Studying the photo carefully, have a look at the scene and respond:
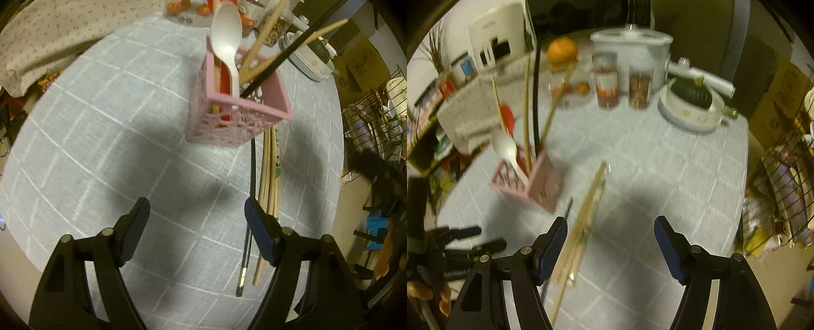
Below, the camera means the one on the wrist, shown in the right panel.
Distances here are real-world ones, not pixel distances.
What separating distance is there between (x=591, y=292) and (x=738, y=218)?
0.296 metres

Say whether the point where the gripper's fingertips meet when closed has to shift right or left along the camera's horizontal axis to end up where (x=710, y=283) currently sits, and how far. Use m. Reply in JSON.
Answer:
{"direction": "right", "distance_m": 0.044}

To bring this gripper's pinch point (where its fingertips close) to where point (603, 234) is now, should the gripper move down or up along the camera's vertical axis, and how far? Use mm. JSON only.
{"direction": "down", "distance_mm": 52}

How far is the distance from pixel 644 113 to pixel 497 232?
0.436 m

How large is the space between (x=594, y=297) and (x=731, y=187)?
0.326 meters

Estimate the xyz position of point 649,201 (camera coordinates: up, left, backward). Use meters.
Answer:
(-0.039, -0.064, -0.259)

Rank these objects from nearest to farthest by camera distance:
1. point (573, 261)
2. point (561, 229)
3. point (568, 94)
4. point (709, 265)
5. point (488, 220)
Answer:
point (709, 265), point (561, 229), point (573, 261), point (488, 220), point (568, 94)

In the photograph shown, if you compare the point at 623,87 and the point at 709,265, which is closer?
the point at 709,265

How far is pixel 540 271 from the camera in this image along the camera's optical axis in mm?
64

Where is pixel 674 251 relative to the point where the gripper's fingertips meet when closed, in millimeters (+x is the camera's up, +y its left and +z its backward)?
(-4, -34, 53)

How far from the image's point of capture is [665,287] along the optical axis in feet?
0.610

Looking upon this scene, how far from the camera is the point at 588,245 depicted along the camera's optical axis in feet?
0.746

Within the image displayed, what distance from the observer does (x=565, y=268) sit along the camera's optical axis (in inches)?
8.18

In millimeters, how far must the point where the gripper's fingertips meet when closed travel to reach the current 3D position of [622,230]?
118

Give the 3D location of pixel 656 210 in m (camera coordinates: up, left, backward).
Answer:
(-0.053, -0.075, -0.250)

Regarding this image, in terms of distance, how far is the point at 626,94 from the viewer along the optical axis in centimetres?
41.6

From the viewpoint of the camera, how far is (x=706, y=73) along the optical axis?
30.2 centimetres

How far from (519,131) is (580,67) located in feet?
0.797

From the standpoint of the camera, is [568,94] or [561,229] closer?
[561,229]

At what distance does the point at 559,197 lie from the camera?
27.0 centimetres

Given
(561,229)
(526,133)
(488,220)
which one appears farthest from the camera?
(488,220)

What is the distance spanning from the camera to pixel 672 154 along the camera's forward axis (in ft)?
0.989

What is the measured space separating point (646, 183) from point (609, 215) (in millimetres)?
87

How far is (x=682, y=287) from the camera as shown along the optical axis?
18.2cm

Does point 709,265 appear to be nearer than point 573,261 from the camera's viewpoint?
Yes

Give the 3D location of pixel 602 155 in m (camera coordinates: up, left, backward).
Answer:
(0.045, 0.018, -0.309)

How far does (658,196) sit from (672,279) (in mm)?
143
